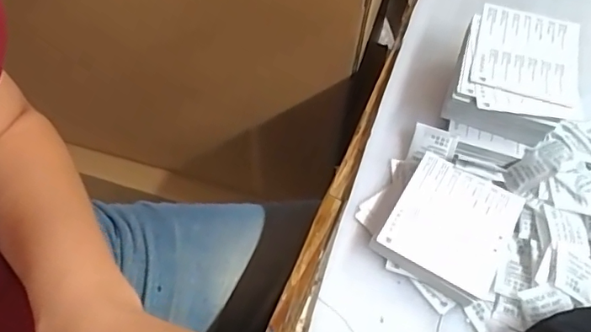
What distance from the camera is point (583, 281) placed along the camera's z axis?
1.354ft

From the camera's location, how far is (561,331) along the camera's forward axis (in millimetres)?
354

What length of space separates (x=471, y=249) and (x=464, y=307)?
0.151ft

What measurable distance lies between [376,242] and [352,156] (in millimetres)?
102

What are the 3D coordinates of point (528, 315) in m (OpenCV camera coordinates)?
(0.178, 0.114, 0.393)

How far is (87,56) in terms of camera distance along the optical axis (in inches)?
24.94

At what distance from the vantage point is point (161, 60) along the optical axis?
609mm

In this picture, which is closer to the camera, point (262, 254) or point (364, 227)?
point (364, 227)

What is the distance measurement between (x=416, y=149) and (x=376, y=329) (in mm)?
167

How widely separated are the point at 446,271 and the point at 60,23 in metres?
0.513

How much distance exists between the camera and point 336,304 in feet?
1.318

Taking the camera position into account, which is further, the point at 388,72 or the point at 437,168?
the point at 388,72

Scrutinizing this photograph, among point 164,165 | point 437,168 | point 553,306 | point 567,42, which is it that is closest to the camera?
point 553,306

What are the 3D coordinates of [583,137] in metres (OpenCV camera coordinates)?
(0.274, -0.027, 0.491)

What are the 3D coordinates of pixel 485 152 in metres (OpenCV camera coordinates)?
(0.171, -0.013, 0.464)

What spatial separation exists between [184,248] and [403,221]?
197 mm

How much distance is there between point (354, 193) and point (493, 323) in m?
0.152

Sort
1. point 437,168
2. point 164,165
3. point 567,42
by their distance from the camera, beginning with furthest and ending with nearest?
point 164,165, point 567,42, point 437,168

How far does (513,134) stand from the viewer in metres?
0.475

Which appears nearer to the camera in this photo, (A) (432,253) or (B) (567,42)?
(A) (432,253)

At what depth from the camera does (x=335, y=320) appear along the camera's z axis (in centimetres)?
39.6

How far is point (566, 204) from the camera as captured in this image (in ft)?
1.442

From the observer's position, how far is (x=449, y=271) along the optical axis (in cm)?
39.6
